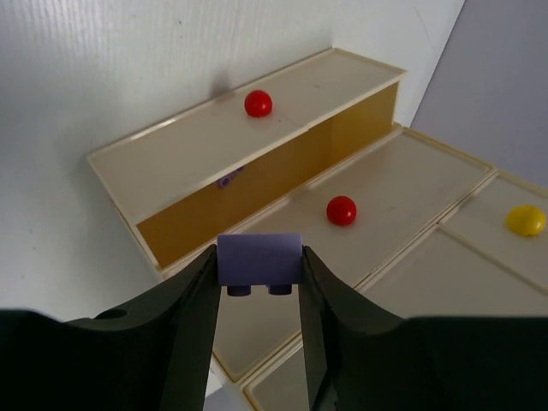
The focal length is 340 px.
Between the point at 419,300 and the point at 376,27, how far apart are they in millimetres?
264

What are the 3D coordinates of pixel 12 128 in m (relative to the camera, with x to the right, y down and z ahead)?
(-0.142, -0.044, 0.180)

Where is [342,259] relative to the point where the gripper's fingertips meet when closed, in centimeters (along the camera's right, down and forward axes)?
(4.5, 1.2, 4.3)

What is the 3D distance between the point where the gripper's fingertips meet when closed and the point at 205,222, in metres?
0.153

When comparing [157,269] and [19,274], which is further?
[19,274]

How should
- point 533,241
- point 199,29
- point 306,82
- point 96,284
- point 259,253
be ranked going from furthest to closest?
point 96,284 > point 306,82 > point 199,29 > point 533,241 > point 259,253

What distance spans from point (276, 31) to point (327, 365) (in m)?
0.249

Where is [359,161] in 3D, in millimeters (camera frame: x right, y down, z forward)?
(65, -38, 258)

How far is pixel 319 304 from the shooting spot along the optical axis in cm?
8.1

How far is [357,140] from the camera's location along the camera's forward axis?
0.309m

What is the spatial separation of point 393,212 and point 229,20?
0.550 ft

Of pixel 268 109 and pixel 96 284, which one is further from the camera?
pixel 96 284

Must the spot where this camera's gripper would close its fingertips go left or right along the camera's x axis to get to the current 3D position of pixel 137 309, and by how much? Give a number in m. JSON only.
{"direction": "left", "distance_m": 0.024}

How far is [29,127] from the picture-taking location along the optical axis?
184 mm

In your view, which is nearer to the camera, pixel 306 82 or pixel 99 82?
pixel 99 82

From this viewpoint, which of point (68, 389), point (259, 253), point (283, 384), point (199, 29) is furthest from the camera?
point (199, 29)

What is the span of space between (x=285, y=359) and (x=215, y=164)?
108 mm

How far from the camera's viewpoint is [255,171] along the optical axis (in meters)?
0.303

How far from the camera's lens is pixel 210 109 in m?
0.237

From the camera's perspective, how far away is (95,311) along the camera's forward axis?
0.950ft

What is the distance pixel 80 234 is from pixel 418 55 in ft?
1.289

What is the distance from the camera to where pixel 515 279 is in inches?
6.93

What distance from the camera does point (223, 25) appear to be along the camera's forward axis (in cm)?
22.2

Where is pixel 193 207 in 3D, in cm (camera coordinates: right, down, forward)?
(-6.8, -0.3, 28.1)

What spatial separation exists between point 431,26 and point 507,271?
310mm

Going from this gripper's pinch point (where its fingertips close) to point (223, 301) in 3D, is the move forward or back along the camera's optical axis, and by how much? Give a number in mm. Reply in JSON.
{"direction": "forward", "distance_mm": 27}

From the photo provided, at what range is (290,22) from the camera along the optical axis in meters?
0.254
